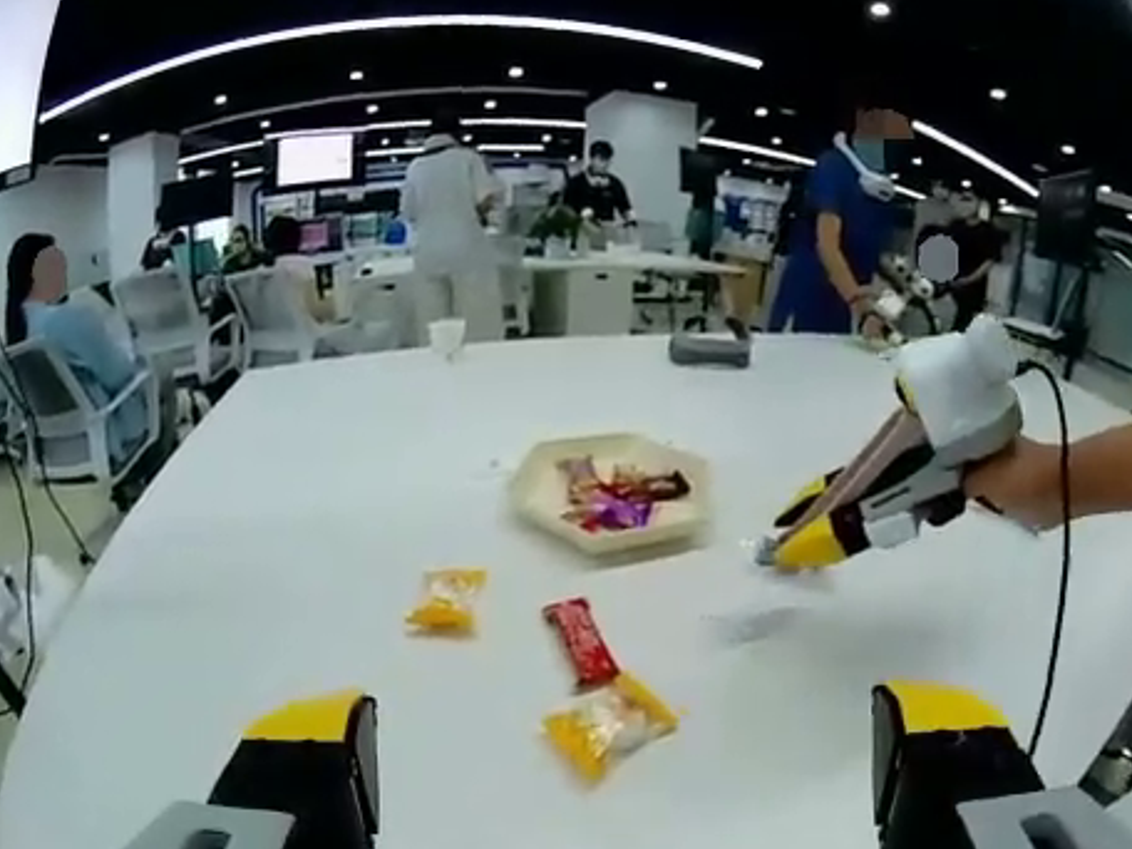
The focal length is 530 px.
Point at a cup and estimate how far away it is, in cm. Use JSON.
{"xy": [448, 331], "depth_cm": 93.9}
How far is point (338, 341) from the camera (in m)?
2.11
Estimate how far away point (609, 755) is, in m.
0.27
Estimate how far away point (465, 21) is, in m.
2.76
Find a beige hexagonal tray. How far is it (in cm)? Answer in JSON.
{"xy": [537, 485], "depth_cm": 55.1}
